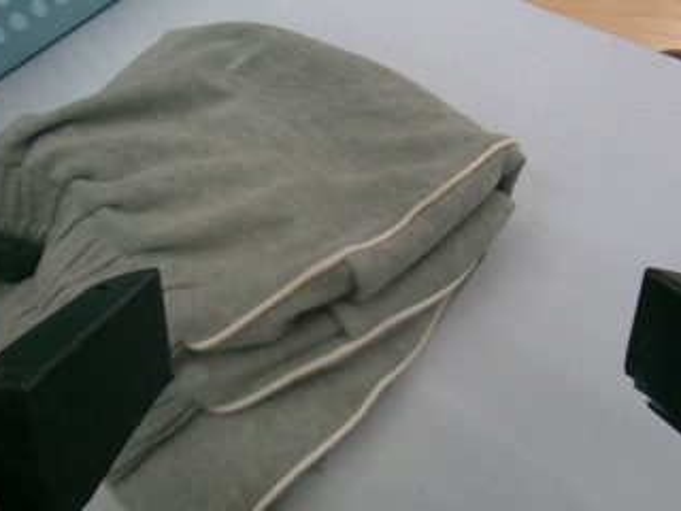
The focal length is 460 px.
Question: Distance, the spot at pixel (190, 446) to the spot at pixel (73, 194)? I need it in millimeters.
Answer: 110 mm

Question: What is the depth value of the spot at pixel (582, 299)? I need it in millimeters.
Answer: 188 mm

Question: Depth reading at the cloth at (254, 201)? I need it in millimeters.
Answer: 180 mm

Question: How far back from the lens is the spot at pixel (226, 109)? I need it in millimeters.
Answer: 226 mm

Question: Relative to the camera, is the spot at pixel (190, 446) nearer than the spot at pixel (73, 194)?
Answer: yes

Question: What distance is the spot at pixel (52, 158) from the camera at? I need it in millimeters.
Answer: 196 mm

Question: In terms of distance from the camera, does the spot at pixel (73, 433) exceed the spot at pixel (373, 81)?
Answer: no

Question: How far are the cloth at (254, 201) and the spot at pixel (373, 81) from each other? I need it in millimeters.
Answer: 78 mm

